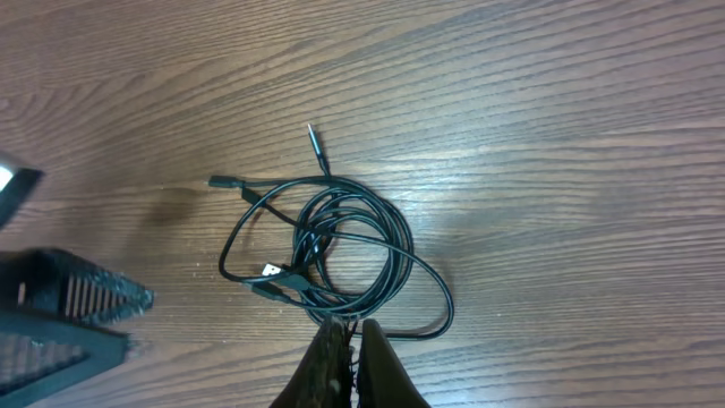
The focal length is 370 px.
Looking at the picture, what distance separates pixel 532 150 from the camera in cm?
30.3

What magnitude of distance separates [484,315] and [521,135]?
0.508 feet

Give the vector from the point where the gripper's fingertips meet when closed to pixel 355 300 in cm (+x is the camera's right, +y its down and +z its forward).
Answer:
(-0.3, 5.2, 23.0)

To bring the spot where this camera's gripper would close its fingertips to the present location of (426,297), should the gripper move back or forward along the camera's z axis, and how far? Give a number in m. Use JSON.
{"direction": "forward", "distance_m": 0.226}

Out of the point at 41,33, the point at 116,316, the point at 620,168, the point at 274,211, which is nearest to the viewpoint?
the point at 116,316

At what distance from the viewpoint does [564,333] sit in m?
0.297

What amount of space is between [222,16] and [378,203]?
9.68 inches

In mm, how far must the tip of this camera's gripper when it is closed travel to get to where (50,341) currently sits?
174

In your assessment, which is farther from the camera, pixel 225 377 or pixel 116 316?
pixel 225 377

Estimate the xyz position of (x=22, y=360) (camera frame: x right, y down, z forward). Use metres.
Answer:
(-0.162, 0.076, 0.175)

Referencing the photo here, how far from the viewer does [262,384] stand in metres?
0.353

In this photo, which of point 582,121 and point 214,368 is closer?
point 582,121

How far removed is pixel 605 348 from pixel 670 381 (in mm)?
49

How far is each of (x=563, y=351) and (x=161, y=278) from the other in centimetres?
38.2

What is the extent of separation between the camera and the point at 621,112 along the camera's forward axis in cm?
29.0

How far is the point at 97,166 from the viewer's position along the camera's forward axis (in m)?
0.396

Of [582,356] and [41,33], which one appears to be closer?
[582,356]

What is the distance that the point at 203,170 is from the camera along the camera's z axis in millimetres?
368

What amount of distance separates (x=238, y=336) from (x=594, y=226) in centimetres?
33.3

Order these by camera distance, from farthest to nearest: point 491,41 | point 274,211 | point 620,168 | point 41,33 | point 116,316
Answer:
point 41,33
point 274,211
point 491,41
point 620,168
point 116,316

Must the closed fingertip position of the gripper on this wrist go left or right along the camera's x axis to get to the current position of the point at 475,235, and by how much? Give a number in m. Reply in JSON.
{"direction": "right", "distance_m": 0.099}

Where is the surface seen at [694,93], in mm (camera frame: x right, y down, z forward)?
(257, -83, 279)

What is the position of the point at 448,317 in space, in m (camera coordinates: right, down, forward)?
(0.076, 0.099, 0.316)

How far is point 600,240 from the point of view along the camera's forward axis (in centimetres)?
29.2

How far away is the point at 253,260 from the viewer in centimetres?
35.6

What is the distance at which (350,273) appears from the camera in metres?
0.335
